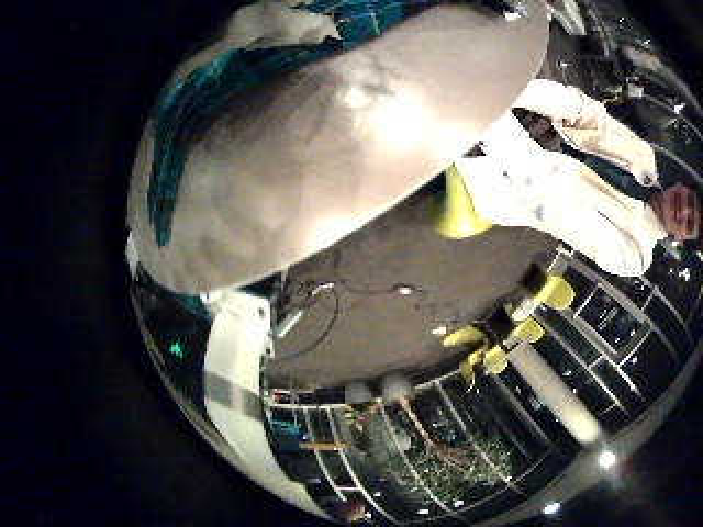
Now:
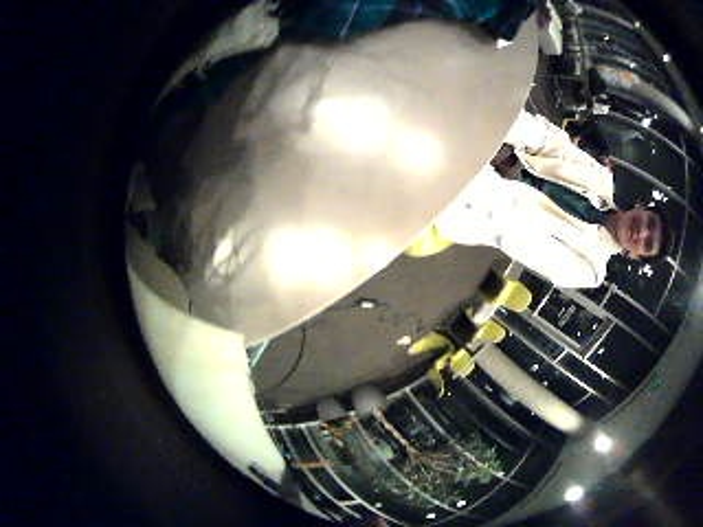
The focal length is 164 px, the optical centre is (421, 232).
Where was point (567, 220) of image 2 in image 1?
[612, 195]
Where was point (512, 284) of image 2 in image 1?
[556, 280]
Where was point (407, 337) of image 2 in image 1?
[442, 327]
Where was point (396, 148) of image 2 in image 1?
[412, 78]
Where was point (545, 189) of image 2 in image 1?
[587, 162]
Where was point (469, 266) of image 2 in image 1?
[512, 259]
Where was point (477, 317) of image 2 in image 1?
[517, 313]
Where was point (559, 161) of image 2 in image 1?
[598, 133]
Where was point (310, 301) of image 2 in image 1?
[329, 228]
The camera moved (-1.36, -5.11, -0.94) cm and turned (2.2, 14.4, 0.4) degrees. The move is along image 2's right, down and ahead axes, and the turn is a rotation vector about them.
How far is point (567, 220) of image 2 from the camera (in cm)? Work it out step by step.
In image 1: (612, 195)
Lens distortion: too large to triangulate
Depth ≈ 36.0 cm
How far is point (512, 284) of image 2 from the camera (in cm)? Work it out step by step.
In image 1: (556, 280)
Lens distortion: too large to triangulate
Depth ≈ 233.8 cm
